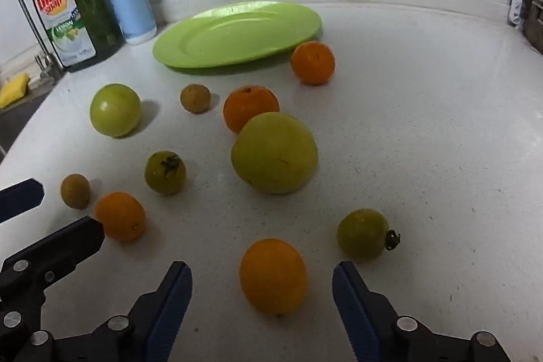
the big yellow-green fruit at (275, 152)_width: 4.8 cm
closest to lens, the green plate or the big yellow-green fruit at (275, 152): The big yellow-green fruit
